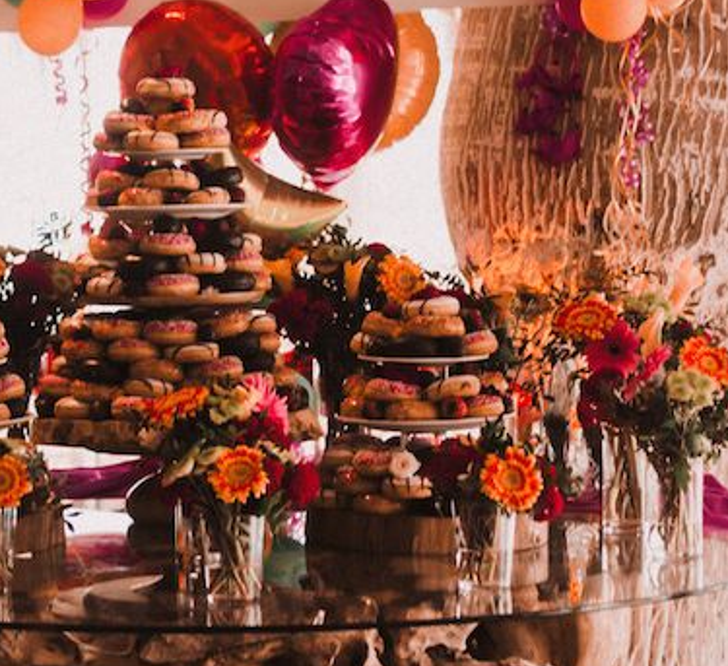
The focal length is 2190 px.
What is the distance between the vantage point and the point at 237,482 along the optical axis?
10.2 ft

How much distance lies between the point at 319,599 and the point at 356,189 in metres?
5.39

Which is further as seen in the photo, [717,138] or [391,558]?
[717,138]

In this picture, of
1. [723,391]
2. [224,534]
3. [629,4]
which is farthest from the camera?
[629,4]

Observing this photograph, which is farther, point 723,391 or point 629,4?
point 629,4

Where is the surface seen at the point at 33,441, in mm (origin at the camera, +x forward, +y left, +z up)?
(3650, 553, -182)

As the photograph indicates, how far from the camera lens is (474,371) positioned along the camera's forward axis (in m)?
3.65

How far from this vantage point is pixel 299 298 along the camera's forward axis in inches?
156

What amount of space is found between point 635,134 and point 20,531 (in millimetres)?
1758

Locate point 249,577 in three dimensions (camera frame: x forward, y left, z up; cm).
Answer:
(312, 16, -35)

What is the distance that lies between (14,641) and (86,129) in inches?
80.3

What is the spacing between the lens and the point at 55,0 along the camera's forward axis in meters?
4.51

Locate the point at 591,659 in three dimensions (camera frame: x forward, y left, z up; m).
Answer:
(3.37, -0.35, -0.50)

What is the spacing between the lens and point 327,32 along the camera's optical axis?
14.5 ft

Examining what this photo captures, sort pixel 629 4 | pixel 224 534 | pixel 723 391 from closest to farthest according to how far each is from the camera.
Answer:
pixel 224 534
pixel 723 391
pixel 629 4

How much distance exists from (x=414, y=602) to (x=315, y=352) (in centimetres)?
104

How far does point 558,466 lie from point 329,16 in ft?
3.70

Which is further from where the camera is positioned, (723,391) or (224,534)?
(723,391)

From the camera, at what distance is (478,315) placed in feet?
11.9

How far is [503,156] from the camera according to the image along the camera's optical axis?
186 inches

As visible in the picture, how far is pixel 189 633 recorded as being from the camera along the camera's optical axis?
117 inches

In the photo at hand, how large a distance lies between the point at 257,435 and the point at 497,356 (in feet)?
2.10

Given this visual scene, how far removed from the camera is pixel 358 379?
3636mm
